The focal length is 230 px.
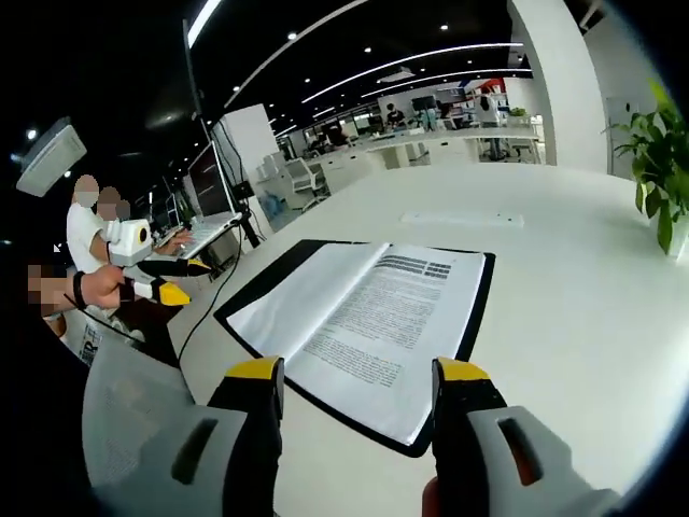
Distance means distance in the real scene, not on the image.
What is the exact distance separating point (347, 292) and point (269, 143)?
15.888 feet

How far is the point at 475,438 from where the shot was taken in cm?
4.1

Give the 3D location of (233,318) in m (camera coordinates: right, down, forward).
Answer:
(-0.236, 0.108, 0.393)

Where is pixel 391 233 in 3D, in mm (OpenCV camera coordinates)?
(84, -67, 494)

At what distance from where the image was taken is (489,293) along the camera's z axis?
267 millimetres

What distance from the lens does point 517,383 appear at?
157 mm

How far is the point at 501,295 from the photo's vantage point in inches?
10.05

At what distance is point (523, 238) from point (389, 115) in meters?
5.619

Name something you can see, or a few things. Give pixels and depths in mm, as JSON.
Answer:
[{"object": "printed page", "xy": [377, 308], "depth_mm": 300}]

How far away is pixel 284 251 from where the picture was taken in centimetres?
59.5

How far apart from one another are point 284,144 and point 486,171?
524.3cm

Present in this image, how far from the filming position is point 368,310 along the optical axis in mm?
301

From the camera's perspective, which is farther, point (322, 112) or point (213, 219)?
point (322, 112)

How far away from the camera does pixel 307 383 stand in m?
0.230

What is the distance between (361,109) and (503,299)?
598.5 centimetres

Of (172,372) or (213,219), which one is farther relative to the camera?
(213,219)

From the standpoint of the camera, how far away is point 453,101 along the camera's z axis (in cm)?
354.4

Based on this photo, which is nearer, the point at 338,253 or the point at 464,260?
the point at 464,260
